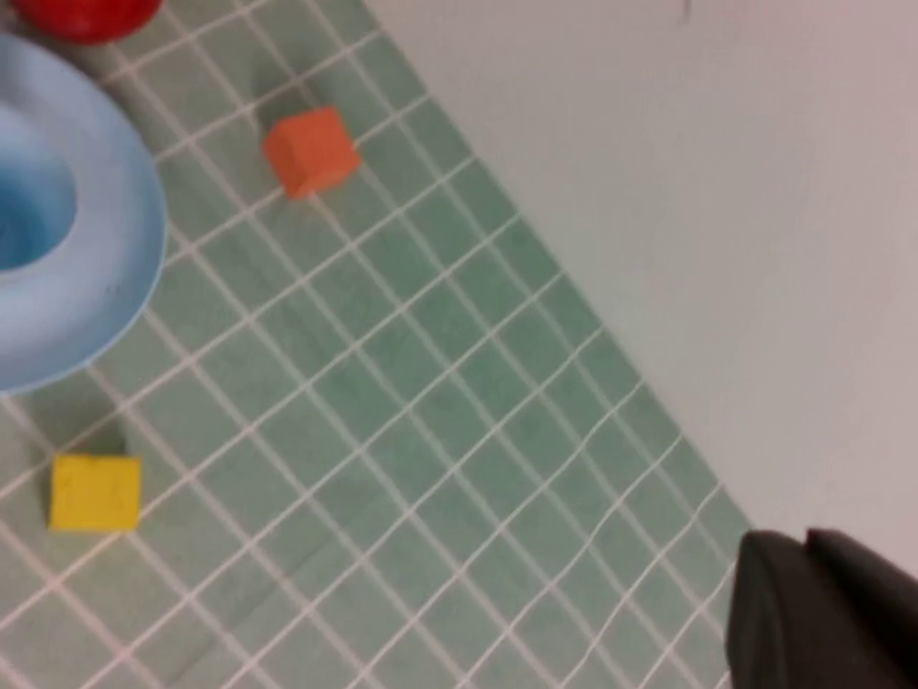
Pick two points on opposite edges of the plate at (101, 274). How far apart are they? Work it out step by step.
True size ≈ 15.0 cm
Opposite edges: (83, 76), (83, 366)
Apparent size = 366 - 76 = 290 px
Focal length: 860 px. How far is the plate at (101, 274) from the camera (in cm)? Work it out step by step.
Depth = focal length * true size / apparent size = 860 * 15.0 / 290 = 44.5 cm
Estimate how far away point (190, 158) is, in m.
0.492
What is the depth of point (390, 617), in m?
0.505
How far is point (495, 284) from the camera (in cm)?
58.5
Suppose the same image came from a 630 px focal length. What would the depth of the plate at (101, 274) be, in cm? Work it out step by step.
Depth = focal length * true size / apparent size = 630 * 15.0 / 290 = 32.6 cm
